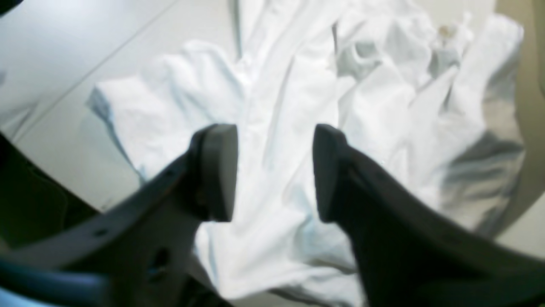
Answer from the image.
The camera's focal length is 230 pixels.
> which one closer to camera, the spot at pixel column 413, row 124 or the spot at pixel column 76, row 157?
the spot at pixel column 76, row 157
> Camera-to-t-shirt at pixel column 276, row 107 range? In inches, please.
11.3 inches
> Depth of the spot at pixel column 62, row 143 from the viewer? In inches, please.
9.8 inches
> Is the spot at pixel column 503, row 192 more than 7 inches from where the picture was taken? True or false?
true
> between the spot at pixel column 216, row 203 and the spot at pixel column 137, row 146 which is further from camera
the spot at pixel column 137, row 146
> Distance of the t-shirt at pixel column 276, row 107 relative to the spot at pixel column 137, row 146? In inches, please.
6.5 inches
